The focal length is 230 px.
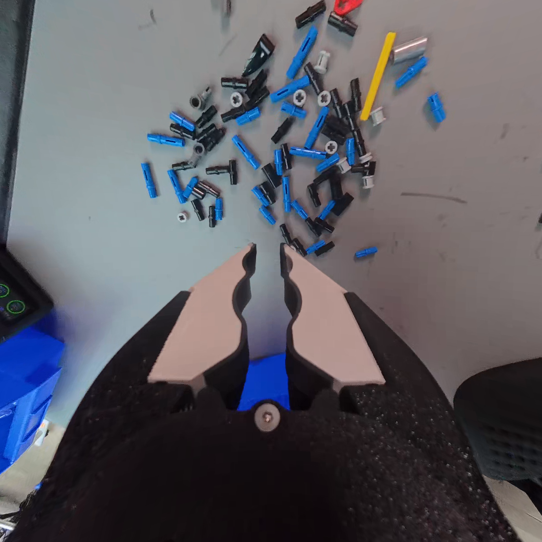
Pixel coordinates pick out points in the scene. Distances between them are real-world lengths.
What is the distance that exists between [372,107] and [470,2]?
59mm

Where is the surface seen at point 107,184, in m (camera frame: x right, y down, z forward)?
(-0.125, -0.066, 0.175)

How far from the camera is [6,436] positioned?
300 millimetres

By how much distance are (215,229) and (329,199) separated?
92 mm

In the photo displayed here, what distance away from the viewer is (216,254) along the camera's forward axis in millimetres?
194

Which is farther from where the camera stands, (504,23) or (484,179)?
(484,179)

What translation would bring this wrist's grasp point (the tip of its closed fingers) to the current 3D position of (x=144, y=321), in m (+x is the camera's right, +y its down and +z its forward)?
(-0.131, 0.066, 0.082)

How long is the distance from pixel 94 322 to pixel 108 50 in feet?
0.77

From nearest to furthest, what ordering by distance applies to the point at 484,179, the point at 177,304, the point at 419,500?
the point at 419,500
the point at 177,304
the point at 484,179

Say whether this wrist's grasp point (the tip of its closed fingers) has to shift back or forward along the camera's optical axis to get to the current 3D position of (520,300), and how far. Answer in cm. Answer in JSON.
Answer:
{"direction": "forward", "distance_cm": 3.3}

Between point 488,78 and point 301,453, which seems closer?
point 301,453

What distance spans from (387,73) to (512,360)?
267 mm

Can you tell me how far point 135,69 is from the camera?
141mm

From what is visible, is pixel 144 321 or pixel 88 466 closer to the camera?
pixel 88 466

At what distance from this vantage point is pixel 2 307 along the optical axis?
196 mm

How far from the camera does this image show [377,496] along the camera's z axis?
0.135 ft

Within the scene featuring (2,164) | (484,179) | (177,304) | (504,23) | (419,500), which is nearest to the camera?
(419,500)

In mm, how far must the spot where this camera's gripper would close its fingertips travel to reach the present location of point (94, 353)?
258

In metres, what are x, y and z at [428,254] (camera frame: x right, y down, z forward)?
(0.122, -0.013, 0.176)

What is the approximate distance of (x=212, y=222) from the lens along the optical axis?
0.18 metres

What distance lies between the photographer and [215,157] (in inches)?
6.29

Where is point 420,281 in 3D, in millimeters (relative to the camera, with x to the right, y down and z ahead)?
(123, 9, 187)

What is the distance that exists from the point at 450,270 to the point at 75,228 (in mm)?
311

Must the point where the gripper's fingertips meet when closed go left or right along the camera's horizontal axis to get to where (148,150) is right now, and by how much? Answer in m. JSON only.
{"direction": "left", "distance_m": 0.087}

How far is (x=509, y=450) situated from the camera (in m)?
0.24

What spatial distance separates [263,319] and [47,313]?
0.22 meters

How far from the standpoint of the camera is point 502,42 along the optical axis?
121 millimetres
